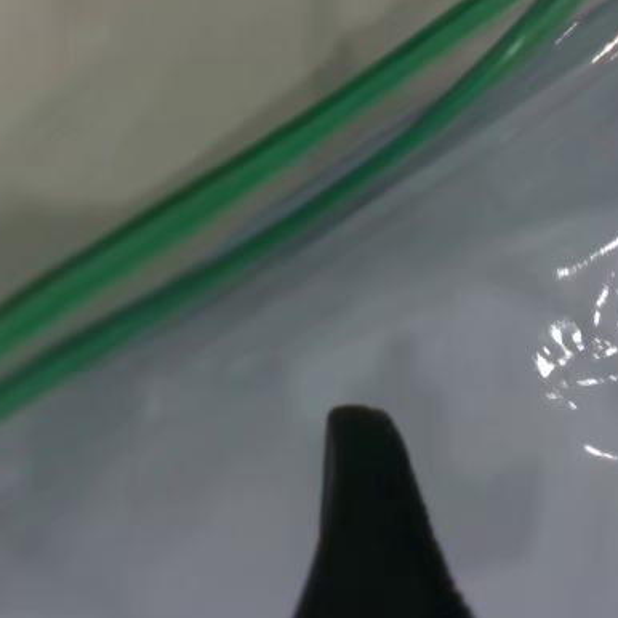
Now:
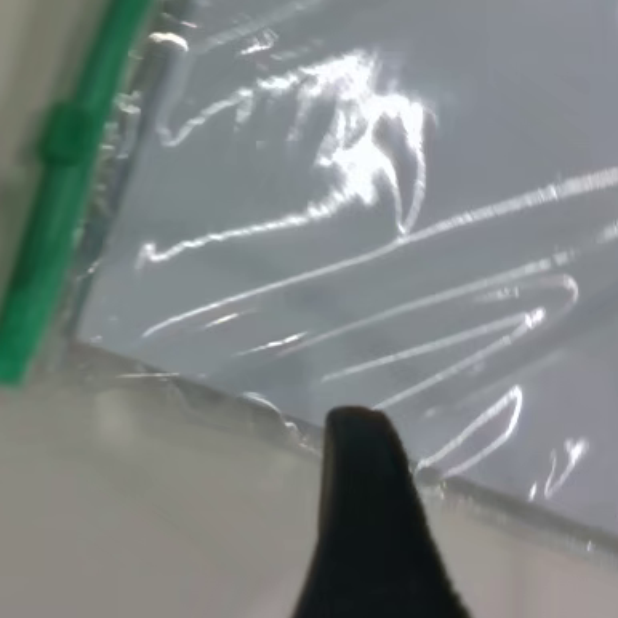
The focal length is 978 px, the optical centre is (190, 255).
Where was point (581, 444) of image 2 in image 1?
out of view
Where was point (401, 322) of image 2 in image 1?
out of view
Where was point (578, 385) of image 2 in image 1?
out of view
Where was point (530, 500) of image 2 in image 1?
out of view
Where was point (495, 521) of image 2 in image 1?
out of view
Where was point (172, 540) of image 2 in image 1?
out of view
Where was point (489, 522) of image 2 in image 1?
out of view
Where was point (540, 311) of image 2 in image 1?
out of view
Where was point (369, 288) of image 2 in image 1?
out of view
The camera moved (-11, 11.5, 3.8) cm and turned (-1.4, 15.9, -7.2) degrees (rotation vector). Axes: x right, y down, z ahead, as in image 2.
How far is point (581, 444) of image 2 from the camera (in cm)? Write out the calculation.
Same point in image 1: out of view, so can't triangulate
Estimated depth ~ 25.4 cm
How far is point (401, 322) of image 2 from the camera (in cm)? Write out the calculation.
Same point in image 1: out of view, so can't triangulate
Estimated depth ~ 22.9 cm
